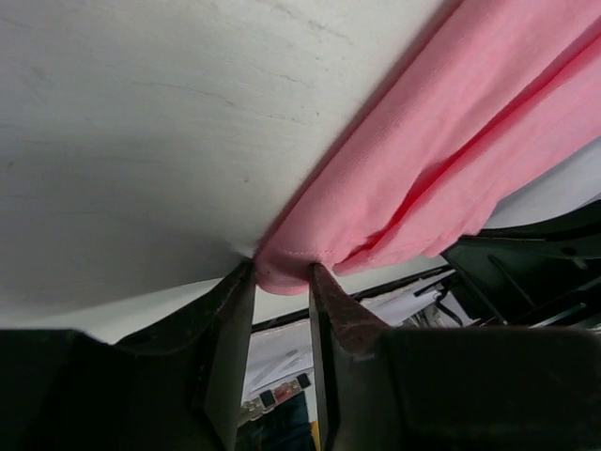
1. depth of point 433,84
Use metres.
Point 433,84 sits about 0.090 m away.
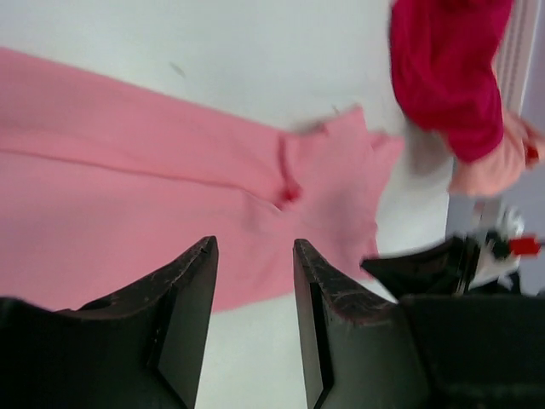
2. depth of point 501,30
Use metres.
Point 501,30 sits about 0.418 m away.
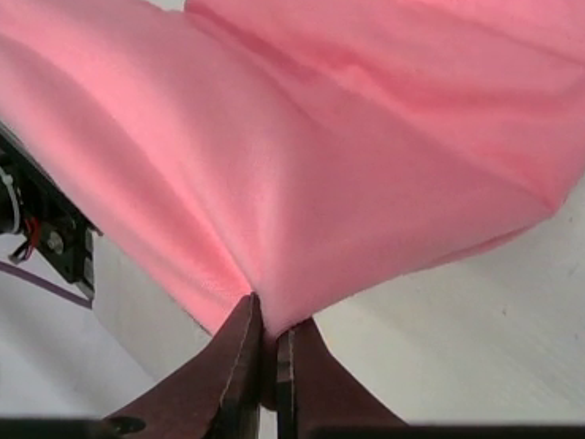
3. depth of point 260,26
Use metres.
Point 260,26 sits about 0.261 m away.
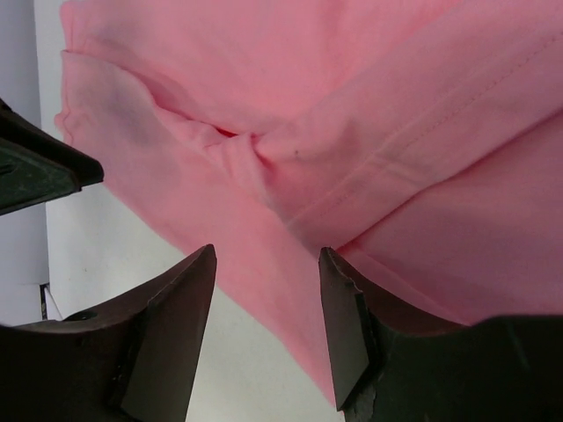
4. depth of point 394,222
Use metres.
Point 394,222 sits about 0.147 m away.
